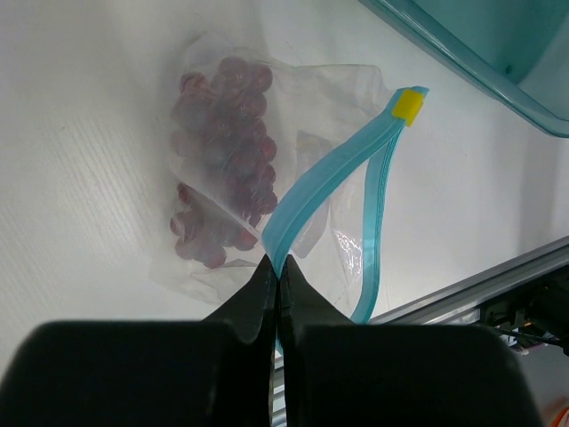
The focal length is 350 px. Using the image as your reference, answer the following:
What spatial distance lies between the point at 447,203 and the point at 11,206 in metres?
0.419

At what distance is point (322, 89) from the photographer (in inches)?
12.02

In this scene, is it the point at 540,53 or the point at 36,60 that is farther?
the point at 540,53

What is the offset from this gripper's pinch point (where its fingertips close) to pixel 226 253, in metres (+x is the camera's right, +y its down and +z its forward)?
(-0.051, 0.013, 0.158)

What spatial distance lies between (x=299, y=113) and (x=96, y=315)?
260 mm

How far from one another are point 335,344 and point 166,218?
0.958 ft

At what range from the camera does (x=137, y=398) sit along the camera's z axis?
30 mm

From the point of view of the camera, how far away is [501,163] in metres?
0.401

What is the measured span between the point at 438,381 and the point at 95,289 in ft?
1.099

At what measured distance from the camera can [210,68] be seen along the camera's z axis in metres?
0.270

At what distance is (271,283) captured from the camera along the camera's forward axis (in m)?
0.108

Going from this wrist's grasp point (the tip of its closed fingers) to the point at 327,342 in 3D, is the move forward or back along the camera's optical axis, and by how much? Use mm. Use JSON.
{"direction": "back", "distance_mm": 116}

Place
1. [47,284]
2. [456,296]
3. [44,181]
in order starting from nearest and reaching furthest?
1. [44,181]
2. [47,284]
3. [456,296]

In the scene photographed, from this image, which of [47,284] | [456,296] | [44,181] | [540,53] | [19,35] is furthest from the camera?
[456,296]

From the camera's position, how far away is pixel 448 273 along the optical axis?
44.0 cm

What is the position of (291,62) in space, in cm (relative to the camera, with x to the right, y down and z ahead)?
(0.4, -12.9, 28.9)

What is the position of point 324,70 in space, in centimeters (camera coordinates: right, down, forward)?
(3.4, -12.7, 30.0)

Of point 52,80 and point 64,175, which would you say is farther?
point 64,175

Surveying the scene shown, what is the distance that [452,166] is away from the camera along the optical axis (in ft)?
1.248

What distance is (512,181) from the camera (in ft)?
1.368

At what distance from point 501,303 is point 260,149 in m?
0.416

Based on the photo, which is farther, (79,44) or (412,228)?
(412,228)

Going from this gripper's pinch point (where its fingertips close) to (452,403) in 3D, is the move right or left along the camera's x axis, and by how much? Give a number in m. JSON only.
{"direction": "right", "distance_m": 0.016}

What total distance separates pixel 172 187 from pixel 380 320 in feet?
0.993

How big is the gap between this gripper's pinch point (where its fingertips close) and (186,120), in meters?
0.176

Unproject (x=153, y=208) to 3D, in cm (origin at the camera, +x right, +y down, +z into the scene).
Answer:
(-11.4, -0.7, 29.7)

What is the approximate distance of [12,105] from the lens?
24.1 centimetres
